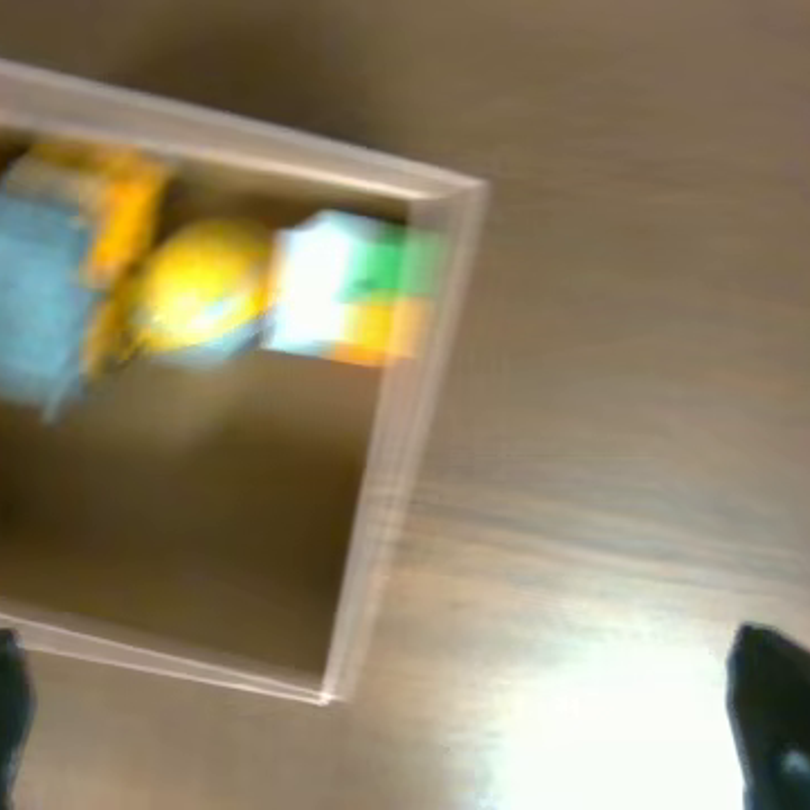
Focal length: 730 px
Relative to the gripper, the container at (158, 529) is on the left.
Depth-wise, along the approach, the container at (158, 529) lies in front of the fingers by 230 mm.
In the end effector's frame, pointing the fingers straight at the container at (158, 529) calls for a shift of 101 mm to the left and 136 mm down.
